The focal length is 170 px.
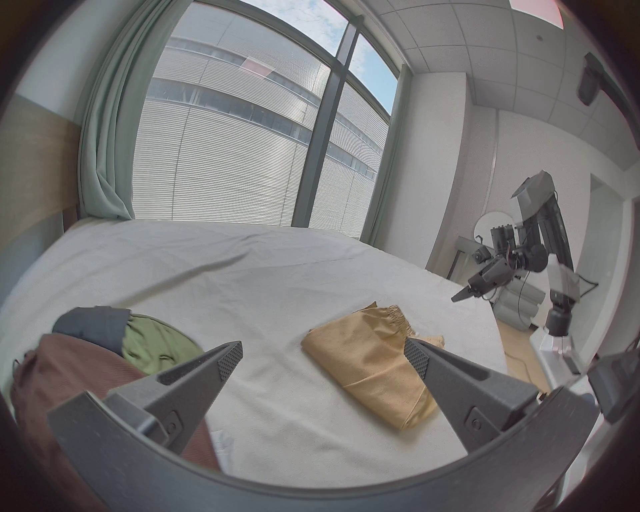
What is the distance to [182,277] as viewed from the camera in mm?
355

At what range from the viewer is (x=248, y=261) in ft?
1.825

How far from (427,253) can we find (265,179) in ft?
6.052

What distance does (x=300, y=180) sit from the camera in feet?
4.747

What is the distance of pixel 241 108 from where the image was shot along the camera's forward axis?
0.877 metres

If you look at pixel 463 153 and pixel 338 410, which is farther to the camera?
pixel 463 153

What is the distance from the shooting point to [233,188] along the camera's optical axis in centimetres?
107.0

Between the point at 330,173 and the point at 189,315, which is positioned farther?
the point at 330,173

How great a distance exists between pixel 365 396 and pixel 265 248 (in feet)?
2.125

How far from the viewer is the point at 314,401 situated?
196mm

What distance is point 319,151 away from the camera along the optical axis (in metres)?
1.332

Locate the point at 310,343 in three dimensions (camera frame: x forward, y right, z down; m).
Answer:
(0.274, -0.016, 0.147)

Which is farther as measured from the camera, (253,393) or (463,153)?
(463,153)

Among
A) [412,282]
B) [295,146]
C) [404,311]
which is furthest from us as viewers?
[295,146]

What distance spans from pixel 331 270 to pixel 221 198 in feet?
2.987

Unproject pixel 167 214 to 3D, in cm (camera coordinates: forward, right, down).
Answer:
(81.5, -91.8, -25.4)

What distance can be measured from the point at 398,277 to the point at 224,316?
752 millimetres

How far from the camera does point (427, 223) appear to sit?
1.771 m

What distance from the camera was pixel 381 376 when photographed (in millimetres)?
207

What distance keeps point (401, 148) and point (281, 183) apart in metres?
1.640

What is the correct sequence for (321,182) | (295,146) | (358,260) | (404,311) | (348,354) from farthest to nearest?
(321,182), (295,146), (358,260), (404,311), (348,354)

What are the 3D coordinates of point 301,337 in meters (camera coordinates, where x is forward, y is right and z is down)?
(0.310, -0.036, 0.154)

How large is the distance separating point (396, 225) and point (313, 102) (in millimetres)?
1618
